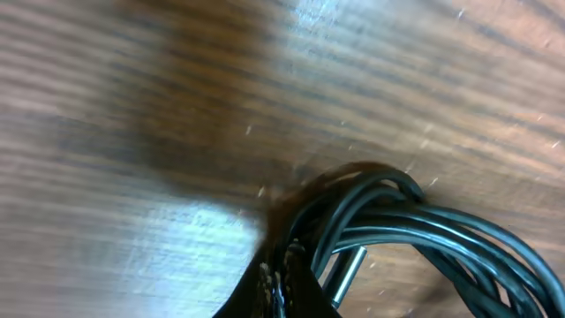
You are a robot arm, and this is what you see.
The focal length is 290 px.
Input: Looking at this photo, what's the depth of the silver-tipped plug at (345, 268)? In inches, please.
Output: around 4 inches
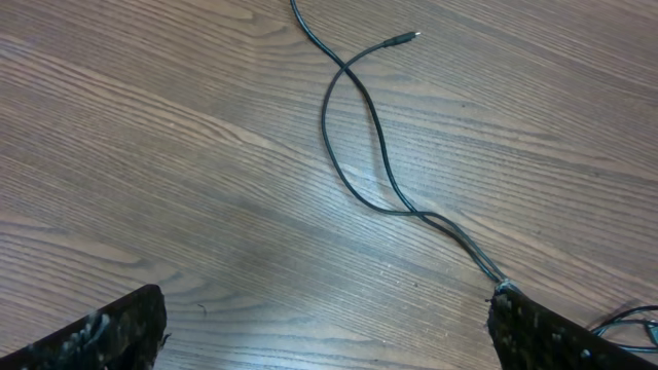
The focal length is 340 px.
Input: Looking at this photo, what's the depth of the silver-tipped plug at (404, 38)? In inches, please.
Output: around 15 inches
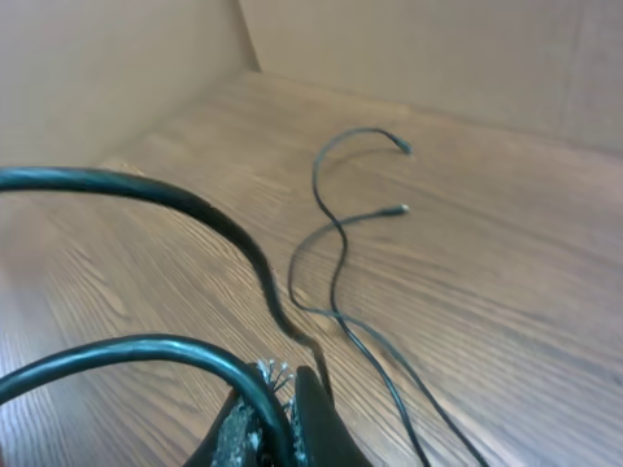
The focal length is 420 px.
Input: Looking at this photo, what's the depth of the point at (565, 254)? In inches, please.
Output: around 17 inches
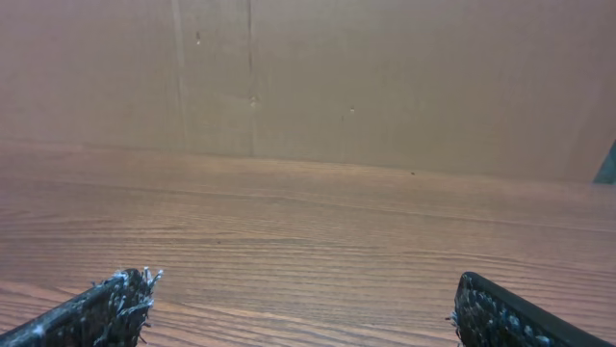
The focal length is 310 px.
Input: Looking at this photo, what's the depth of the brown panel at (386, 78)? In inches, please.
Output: around 22 inches
